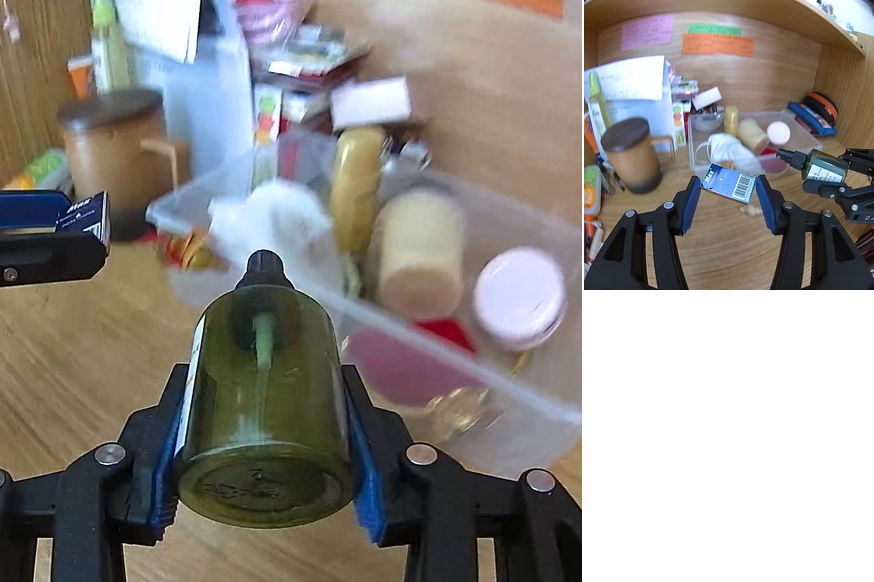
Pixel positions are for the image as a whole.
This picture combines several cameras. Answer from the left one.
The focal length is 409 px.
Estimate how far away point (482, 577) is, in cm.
13.3
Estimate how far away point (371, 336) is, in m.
0.175
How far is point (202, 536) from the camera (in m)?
0.163
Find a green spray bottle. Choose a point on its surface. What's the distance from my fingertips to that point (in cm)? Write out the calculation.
Where the fingertips would meet: pixel (264, 389), depth ≈ 12.9 cm
Green spray bottle: pixel (264, 399), depth ≈ 7.9 cm
Forward = object depth - fingertip depth = 7.9 - 12.9 = -5.0 cm
Right of the fingertips ≈ -0.1 cm
Down from the fingertips ≈ -1.2 cm
Total distance = sqrt(forward^2 + right^2 + down^2) = sqrt((-5.0)^2 + (-0.1)^2 + (-1.2)^2) = 5.1 cm
